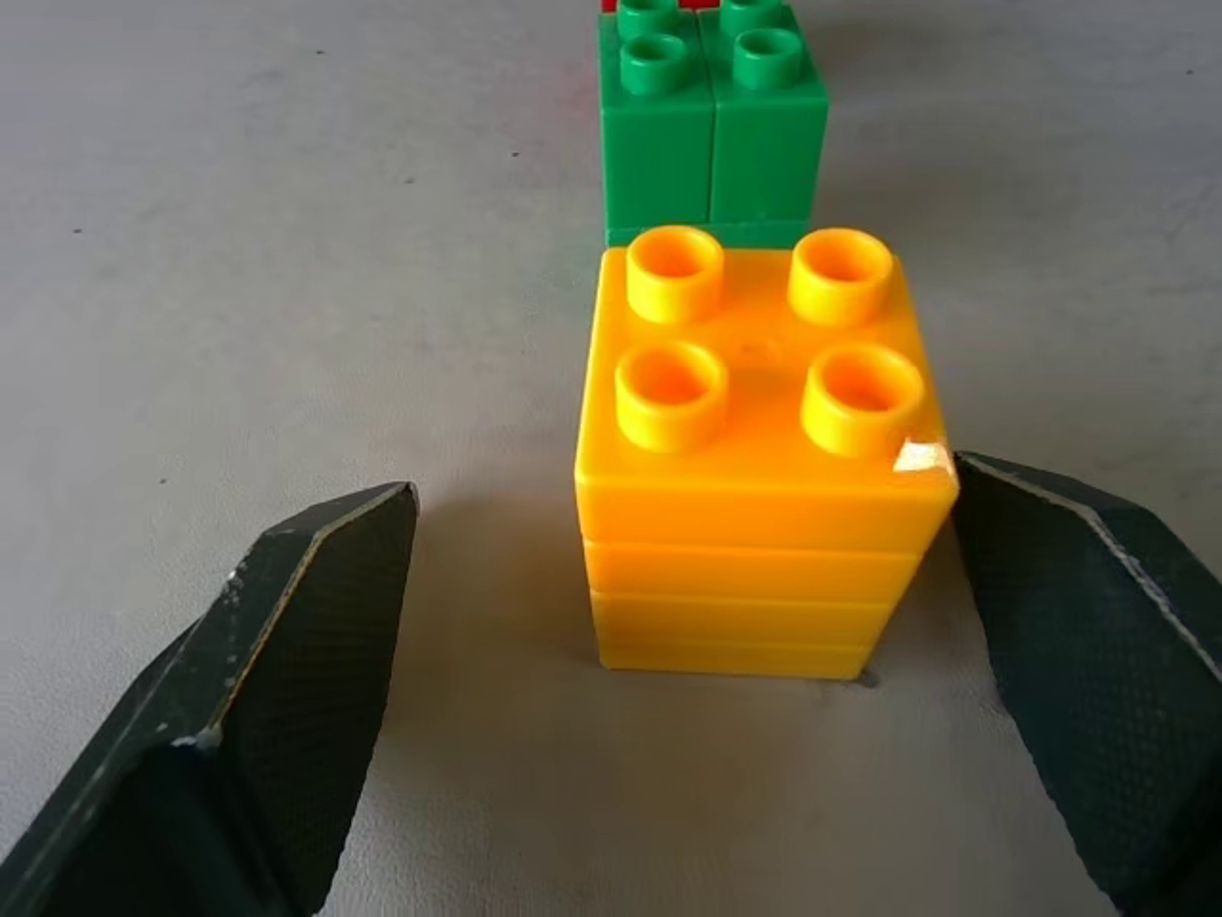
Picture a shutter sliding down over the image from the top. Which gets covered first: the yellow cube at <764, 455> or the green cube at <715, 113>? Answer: The green cube
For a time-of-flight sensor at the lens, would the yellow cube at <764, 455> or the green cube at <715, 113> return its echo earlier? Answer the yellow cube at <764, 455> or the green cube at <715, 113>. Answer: The yellow cube
